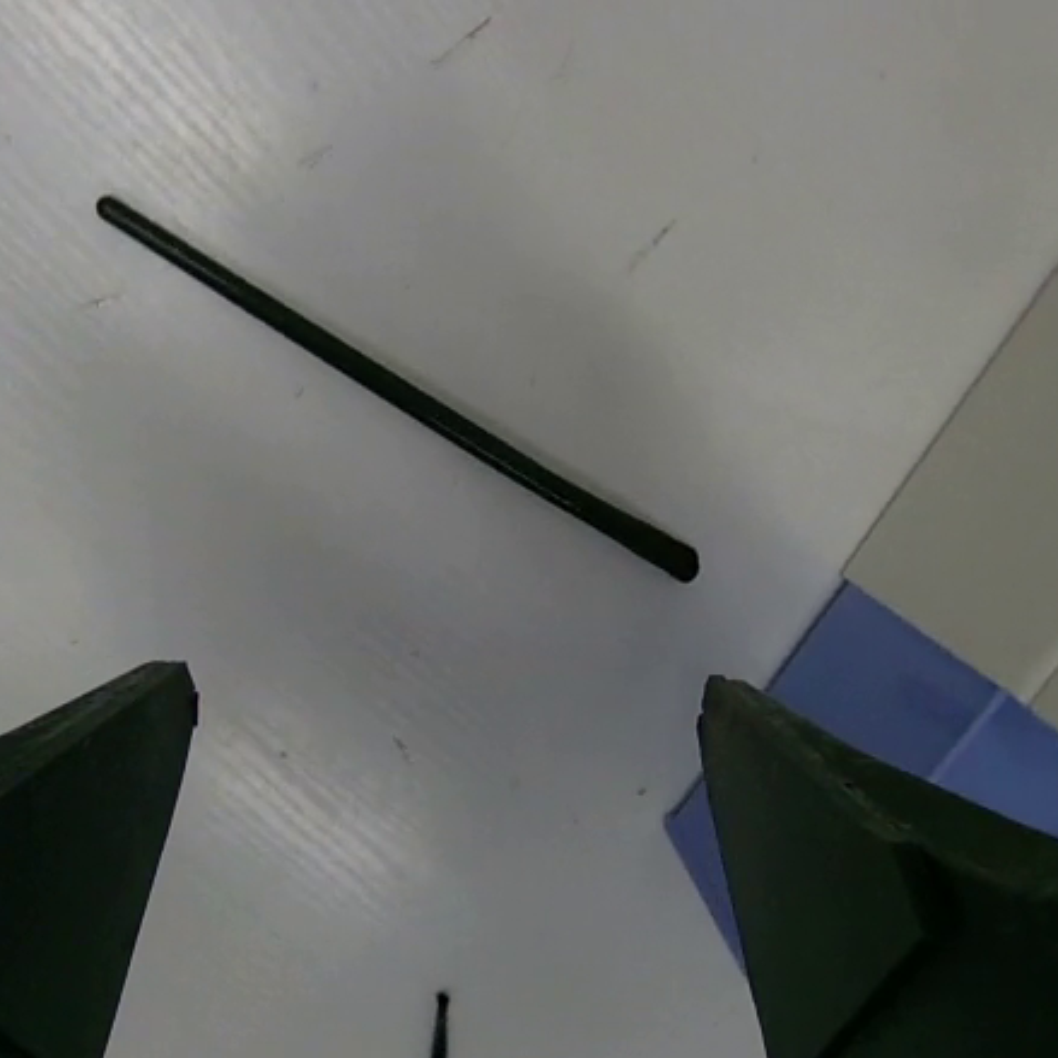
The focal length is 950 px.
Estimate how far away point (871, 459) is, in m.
0.27
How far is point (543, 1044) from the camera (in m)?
0.33
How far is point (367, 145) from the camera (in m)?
0.22
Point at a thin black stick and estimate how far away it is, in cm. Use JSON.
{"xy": [625, 529], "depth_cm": 26.6}
